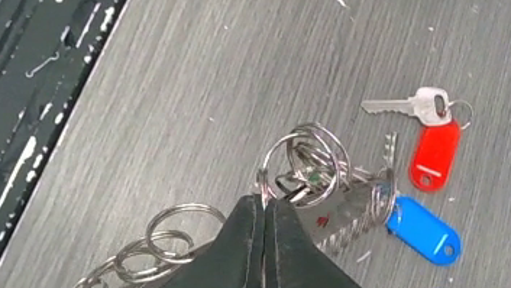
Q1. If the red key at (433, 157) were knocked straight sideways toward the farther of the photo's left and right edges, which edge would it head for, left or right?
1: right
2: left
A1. 2

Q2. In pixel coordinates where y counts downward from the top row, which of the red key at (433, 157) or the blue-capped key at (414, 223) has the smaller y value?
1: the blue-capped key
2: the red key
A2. 2

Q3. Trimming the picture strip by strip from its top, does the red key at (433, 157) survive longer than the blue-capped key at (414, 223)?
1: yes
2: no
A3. 2

